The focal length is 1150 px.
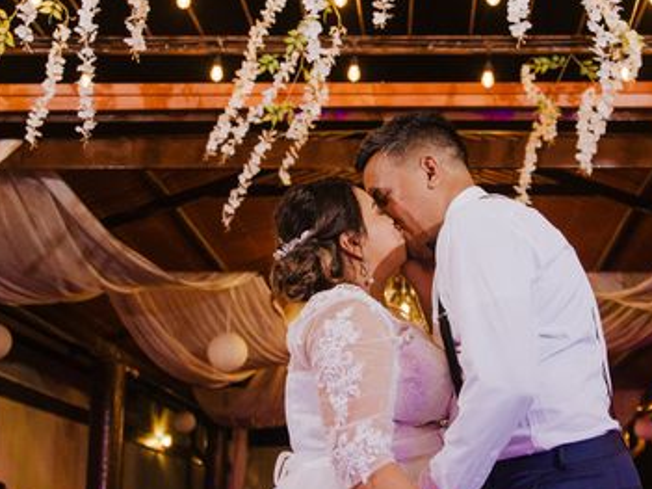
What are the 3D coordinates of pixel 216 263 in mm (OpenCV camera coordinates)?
(-1025, 175, 10865)

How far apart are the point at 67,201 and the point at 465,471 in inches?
219

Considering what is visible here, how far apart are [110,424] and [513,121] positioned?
6684 millimetres

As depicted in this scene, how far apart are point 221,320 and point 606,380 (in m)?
6.59

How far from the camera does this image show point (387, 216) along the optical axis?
245cm

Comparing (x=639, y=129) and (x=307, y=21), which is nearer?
(x=307, y=21)

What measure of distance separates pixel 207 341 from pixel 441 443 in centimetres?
670

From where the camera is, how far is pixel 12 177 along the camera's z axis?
711 centimetres

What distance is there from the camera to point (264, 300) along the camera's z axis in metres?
8.73

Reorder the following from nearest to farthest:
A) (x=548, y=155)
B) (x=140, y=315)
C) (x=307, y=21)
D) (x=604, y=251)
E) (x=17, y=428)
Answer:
(x=307, y=21) < (x=548, y=155) < (x=140, y=315) < (x=604, y=251) < (x=17, y=428)

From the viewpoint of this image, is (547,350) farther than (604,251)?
No

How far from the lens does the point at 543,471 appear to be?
2033mm

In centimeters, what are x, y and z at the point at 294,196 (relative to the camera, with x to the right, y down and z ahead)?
(-7, -10, 247)

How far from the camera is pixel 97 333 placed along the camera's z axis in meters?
12.1

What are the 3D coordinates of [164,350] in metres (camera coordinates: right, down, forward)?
(-1.22, 0.80, 8.77)

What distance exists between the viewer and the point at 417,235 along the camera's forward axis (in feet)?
7.67

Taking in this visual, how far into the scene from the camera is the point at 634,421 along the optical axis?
17220 millimetres

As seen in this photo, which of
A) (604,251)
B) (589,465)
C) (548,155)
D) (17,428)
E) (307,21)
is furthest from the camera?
(17,428)

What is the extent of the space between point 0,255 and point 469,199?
554 cm

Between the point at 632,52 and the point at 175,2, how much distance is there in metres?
2.51

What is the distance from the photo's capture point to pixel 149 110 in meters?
7.25

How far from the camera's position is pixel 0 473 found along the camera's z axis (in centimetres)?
1275

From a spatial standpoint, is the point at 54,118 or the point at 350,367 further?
the point at 54,118
